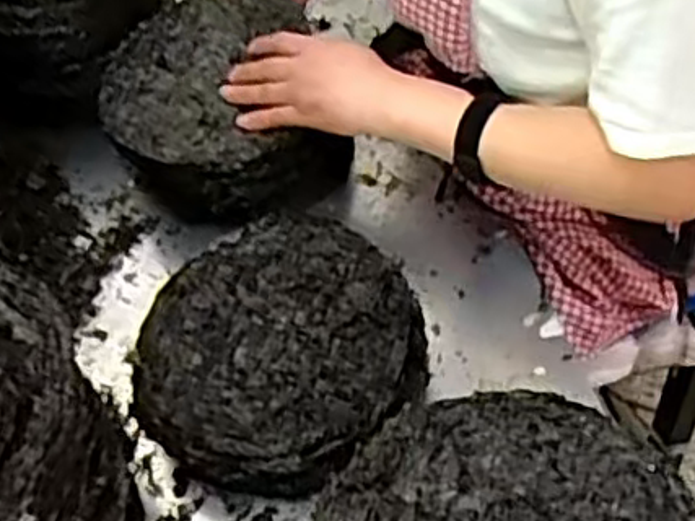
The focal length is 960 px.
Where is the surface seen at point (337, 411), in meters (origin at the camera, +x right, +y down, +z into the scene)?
(-0.007, 0.101, 0.648)

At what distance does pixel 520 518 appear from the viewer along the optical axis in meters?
0.488

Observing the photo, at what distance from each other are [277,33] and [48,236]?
0.275 metres

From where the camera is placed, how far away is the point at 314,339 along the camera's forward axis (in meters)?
0.693

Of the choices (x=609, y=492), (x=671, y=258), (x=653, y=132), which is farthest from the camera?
(x=671, y=258)

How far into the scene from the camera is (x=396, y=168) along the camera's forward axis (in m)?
0.877

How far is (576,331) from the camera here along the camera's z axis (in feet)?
2.665

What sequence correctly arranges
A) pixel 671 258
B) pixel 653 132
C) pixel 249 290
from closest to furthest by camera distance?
pixel 653 132 → pixel 249 290 → pixel 671 258

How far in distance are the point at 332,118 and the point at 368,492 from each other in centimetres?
36.8

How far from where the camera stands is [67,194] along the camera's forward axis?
894 mm

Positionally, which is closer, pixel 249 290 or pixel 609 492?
pixel 609 492

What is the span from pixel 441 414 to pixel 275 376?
18.7 cm

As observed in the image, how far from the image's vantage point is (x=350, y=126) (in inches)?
30.67

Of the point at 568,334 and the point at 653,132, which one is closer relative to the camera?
the point at 653,132

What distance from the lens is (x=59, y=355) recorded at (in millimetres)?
552

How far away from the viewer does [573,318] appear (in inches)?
32.06

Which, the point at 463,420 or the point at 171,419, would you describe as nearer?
the point at 463,420

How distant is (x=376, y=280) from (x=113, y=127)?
0.900 feet

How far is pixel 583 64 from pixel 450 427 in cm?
32.3

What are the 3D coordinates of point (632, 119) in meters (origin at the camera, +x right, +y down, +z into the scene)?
(0.186, -0.092, 0.625)

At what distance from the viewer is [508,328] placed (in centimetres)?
77.7

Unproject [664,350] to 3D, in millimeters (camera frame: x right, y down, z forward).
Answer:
(333, 95, 1004)

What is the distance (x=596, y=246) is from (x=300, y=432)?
12.83 inches
